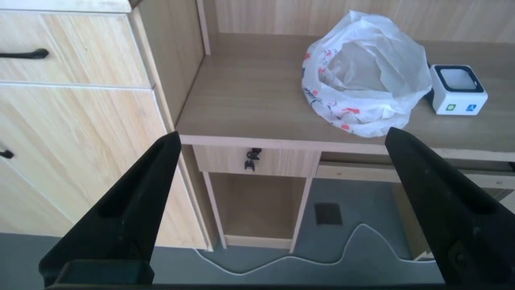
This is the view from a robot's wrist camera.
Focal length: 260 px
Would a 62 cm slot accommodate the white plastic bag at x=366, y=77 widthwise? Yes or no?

Yes.

